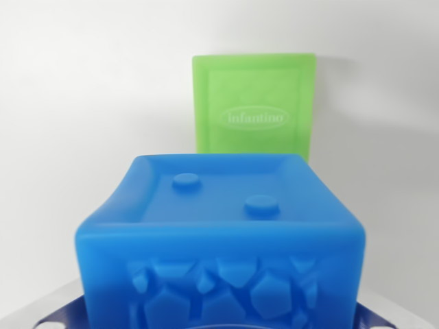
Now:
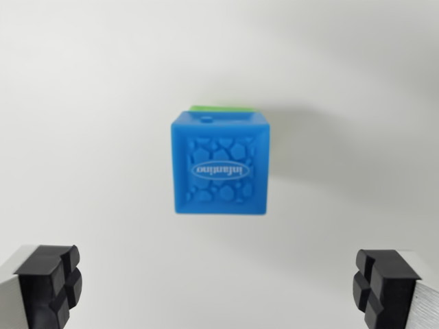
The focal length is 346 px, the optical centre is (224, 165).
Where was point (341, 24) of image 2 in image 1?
out of view
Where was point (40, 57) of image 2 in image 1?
out of view
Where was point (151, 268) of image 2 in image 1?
hidden
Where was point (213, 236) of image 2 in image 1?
hidden
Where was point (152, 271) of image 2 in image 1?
hidden
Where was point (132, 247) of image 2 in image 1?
hidden
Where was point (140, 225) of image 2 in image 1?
hidden
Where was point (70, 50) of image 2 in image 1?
out of view
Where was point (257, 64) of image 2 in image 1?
out of view
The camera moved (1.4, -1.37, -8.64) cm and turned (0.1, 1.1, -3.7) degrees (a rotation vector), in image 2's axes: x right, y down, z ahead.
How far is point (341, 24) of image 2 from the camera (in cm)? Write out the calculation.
Match in image 1: out of view, so can't triangulate
Estimated depth ≈ 26.6 cm
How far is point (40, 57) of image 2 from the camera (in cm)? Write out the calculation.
Match in image 1: out of view, so can't triangulate
Estimated depth ≈ 27.5 cm
